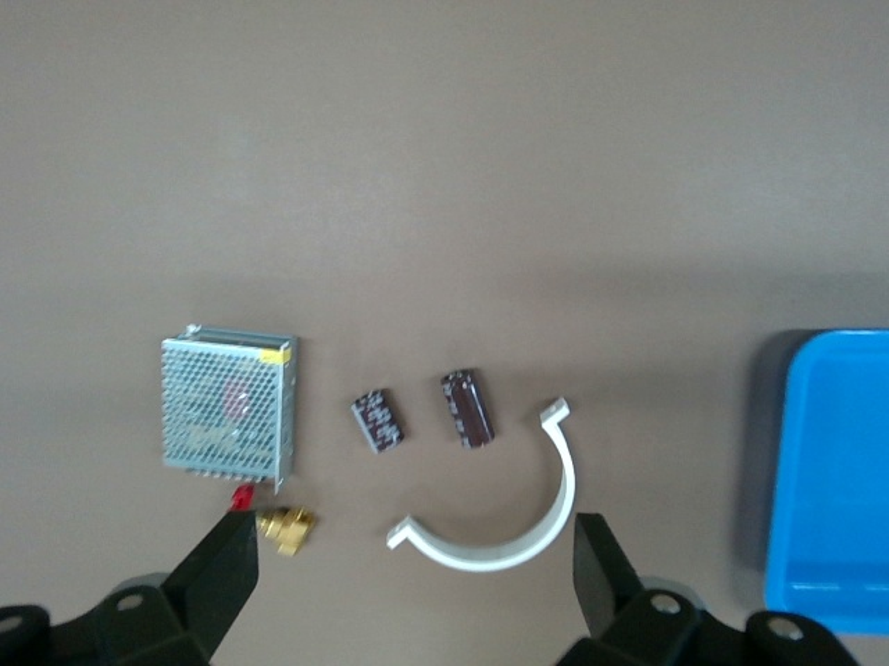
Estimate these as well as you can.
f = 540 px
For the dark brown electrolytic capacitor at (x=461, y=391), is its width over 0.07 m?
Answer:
No.
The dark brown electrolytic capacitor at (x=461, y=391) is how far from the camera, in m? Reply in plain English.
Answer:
The distance between the lens and the dark brown electrolytic capacitor at (x=461, y=391) is 0.45 m.
